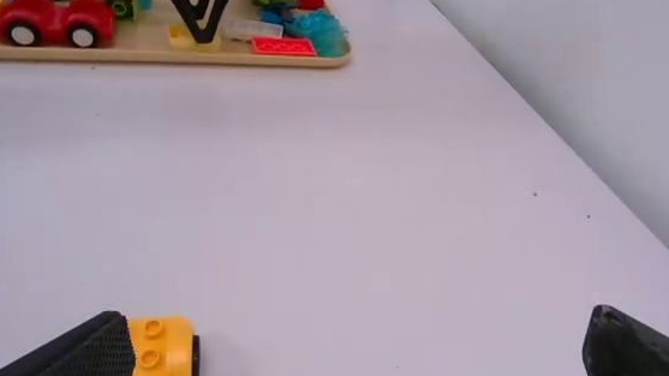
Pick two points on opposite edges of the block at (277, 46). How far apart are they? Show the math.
True size ≈ 6.6 cm
Endpoints: (252, 46), (313, 48)
Size in the image = √((313 - 252)² + (48 - 46)²) = 61 px
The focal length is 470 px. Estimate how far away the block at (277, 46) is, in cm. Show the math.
Distance from the camera = focal length × true size / size in the image = 470 × 6.6 / 61 = 50.9 cm
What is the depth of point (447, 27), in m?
0.680
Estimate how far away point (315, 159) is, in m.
0.394
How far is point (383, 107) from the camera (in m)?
0.478
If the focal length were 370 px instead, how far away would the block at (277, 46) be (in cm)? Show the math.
Distance from the camera = focal length × true size / size in the image = 370 × 6.6 / 61 = 40.0 cm
